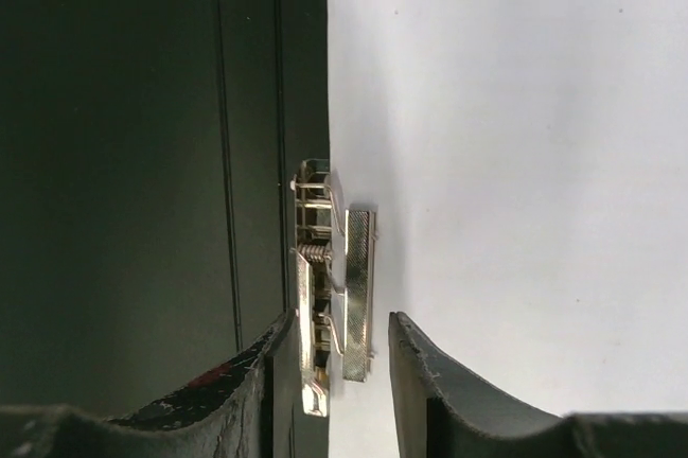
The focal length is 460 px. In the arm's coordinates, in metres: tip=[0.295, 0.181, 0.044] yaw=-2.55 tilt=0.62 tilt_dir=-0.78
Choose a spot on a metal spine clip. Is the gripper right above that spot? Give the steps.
Metal spine clip: pixel (329, 276)
Going straight down, the gripper lands at: (354, 291)
Gap right in the picture ~ -0.010 m
Gap up in the picture ~ 0.005 m
Picture right, in the arm's axes = (cos(yaw), sin(yaw)) = (cos(-2.55), sin(-2.55)) = (-0.830, -0.558)
Picture up, in the arm's axes = (-sin(yaw), cos(yaw)) = (0.558, -0.830)
Move = gap right * picture right + gap up * picture up = -0.010 * (-0.830, -0.558) + 0.005 * (0.558, -0.830) = (0.011, 0.001) m
New position = tip + move = (0.295, 0.181) + (0.011, 0.001) = (0.306, 0.182) m
Length of the move = sqrt(0.011**2 + 0.001**2) = 0.011 m
Lined up (within 0.02 m)? 0.011 < 0.02, so yes
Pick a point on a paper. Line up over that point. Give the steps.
Paper: pixel (562, 191)
Going straight down, the gripper lands at: (354, 291)
Gap right in the picture ~ 0.071 m
Gap up in the picture ~ 0.040 m
Picture right, in the arm's axes = (cos(yaw), sin(yaw)) = (cos(-2.55), sin(-2.55)) = (-0.830, -0.558)
Picture up, in the arm's axes = (-sin(yaw), cos(yaw)) = (0.558, -0.830)
Move = gap right * picture right + gap up * picture up = 0.071 * (-0.830, -0.558) + 0.040 * (0.558, -0.830) = (-0.037, -0.073) m
New position = tip + move = (0.295, 0.181) + (-0.037, -0.073) = (0.258, 0.108) m
Length of the move = sqrt((-0.037)**2 + (-0.073)**2) = 0.082 m
Lined up already (within 0.02 m)? 0.082 >= 0.02, so no
